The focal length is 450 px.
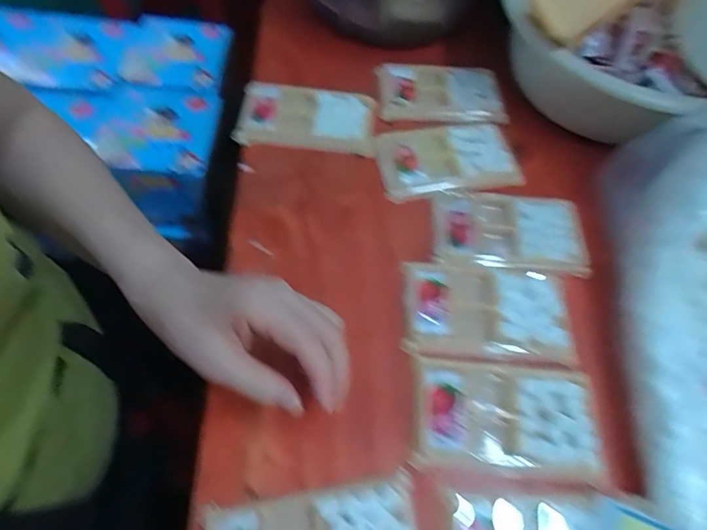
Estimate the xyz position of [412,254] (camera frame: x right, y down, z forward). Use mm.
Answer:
(52, -9, 396)

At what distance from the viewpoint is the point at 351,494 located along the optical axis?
299 millimetres

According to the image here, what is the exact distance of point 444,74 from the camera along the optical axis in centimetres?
50.7

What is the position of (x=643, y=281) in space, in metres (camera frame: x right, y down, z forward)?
(0.236, 0.013, 0.365)

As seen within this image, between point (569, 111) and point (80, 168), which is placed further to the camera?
point (569, 111)

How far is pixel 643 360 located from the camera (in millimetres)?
335

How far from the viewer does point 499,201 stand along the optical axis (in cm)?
43.0

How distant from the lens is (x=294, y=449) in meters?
0.324

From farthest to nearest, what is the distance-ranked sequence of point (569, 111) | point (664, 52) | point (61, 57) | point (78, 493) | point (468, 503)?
1. point (61, 57)
2. point (569, 111)
3. point (664, 52)
4. point (78, 493)
5. point (468, 503)

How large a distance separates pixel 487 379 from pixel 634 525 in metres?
0.125

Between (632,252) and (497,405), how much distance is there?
18.5 cm

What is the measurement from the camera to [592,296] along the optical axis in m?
0.401

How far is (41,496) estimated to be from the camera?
32.6 cm

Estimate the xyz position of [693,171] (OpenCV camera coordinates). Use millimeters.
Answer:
(269, -74, 355)

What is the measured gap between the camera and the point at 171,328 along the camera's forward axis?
10.62 inches

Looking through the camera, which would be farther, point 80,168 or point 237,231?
point 237,231

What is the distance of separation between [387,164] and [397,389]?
217 millimetres

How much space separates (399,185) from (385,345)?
15.9cm

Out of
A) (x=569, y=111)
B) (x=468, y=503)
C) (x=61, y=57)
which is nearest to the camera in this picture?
(x=468, y=503)

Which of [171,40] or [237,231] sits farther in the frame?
[171,40]

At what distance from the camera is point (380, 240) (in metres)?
0.405

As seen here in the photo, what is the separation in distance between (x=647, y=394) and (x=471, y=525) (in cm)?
15.8

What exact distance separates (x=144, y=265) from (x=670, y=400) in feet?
1.234
